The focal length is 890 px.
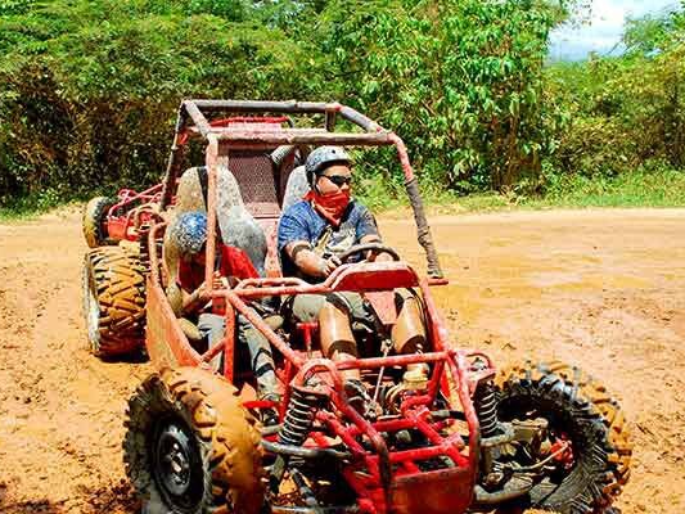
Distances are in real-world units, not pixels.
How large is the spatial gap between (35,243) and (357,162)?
685cm

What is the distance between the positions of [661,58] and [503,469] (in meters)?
16.9

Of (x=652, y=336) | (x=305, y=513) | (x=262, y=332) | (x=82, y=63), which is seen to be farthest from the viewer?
(x=82, y=63)

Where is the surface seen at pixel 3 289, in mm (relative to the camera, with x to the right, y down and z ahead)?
(-3239, 313, 8472)

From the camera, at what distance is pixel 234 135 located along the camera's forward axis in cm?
450

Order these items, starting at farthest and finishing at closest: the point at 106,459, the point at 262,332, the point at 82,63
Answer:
the point at 82,63, the point at 106,459, the point at 262,332

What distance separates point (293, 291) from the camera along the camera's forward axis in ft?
13.1

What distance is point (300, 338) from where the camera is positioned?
14.3 ft

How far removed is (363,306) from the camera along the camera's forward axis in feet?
14.0

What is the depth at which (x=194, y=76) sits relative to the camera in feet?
50.1

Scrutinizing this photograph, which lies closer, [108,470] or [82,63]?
[108,470]

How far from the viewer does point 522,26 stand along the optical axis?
15.8 m

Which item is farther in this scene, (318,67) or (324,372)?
(318,67)

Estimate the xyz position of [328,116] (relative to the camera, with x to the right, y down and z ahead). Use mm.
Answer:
(-95, -947, 6003)

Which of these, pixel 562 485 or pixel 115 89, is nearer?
pixel 562 485

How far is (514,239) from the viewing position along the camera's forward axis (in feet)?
37.9

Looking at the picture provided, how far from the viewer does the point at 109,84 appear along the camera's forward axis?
47.8 ft

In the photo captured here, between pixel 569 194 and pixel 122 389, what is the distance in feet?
41.4

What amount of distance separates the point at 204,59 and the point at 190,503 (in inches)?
510

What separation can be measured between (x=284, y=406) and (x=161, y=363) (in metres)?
1.57

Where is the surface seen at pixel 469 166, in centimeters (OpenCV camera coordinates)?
(232, -165, 1628)

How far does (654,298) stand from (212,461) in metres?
5.82

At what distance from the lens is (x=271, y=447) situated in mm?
3381
